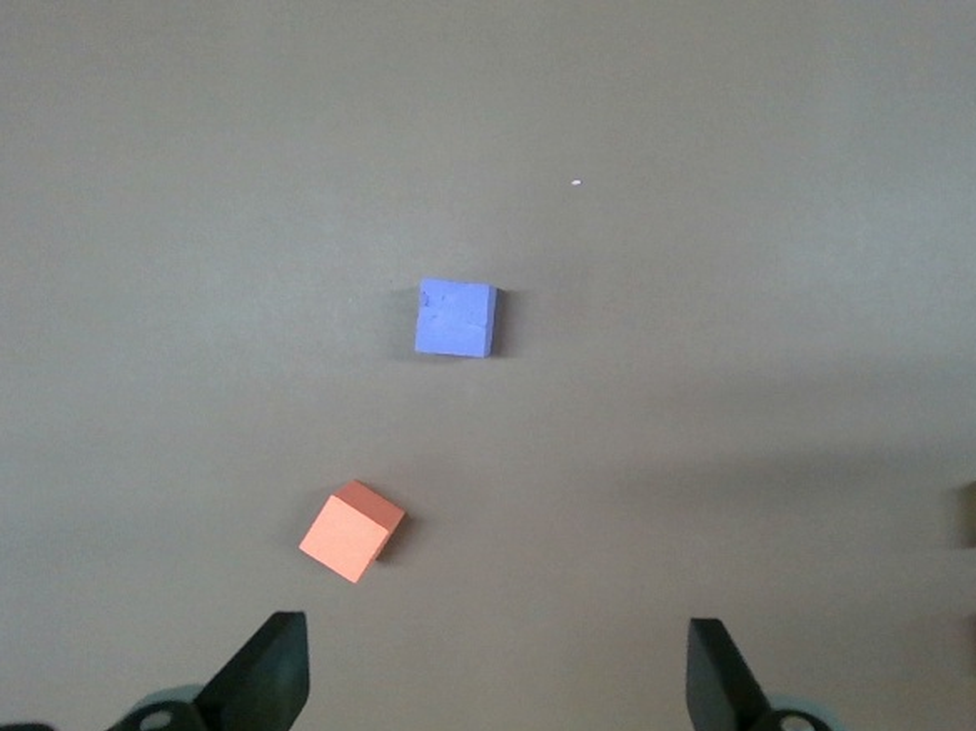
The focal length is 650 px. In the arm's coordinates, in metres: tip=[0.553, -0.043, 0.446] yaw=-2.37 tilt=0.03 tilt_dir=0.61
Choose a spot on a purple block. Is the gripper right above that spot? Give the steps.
Purple block: pixel (454, 316)
Going straight down, the gripper lands at: (542, 433)
Error right in the image ~ -0.071 m
Error up in the image ~ 0.108 m
Image right, in the arm's axes = (cos(yaw), sin(yaw)) = (cos(-2.37), sin(-2.37)) = (-0.717, -0.697)
Image up, in the arm's axes = (-sin(yaw), cos(yaw)) = (0.697, -0.717)
Move = error right * image right + error up * image up = -0.071 * (-0.717, -0.697) + 0.108 * (0.697, -0.717) = (0.126, -0.028) m
Target = tip + move = (0.553, -0.043) + (0.126, -0.028) = (0.679, -0.071) m
Length of the move = sqrt(0.126**2 + (-0.028)**2) = 0.129 m
Lined up (within 0.02 m)? 0.129 >= 0.02, so no
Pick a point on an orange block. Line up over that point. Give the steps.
Orange block: pixel (352, 531)
Going straight down, the gripper lands at: (542, 433)
Error right in the image ~ -0.167 m
Error up in the image ~ -0.077 m
Image right, in the arm's axes = (cos(yaw), sin(yaw)) = (cos(-2.37), sin(-2.37)) = (-0.717, -0.697)
Image up, in the arm's axes = (-sin(yaw), cos(yaw)) = (0.697, -0.717)
Move = error right * image right + error up * image up = -0.167 * (-0.717, -0.697) + (-0.077) * (0.697, -0.717) = (0.066, 0.172) m
Target = tip + move = (0.553, -0.043) + (0.066, 0.172) = (0.619, 0.129) m
Length of the move = sqrt(0.066**2 + 0.172**2) = 0.184 m
Already lined up (within 0.02 m)? 0.184 >= 0.02, so no
